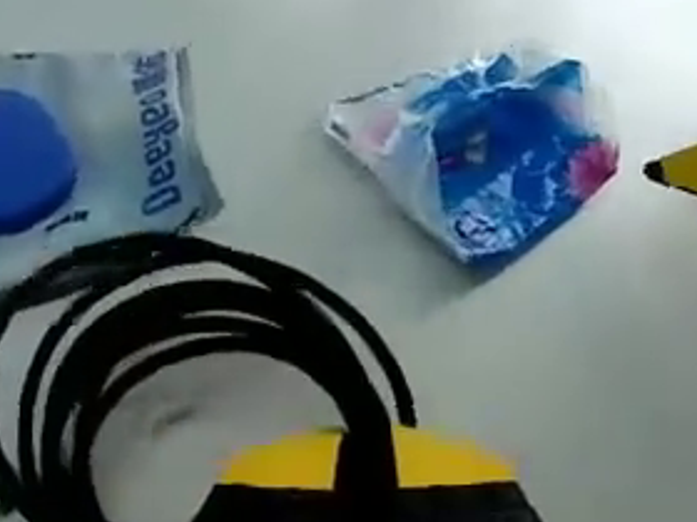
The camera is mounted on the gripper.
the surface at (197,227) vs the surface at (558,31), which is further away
The surface at (558,31).
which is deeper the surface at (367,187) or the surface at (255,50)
The surface at (255,50).
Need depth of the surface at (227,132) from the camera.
22.3 centimeters.
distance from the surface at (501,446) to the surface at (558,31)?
32.6 centimeters.
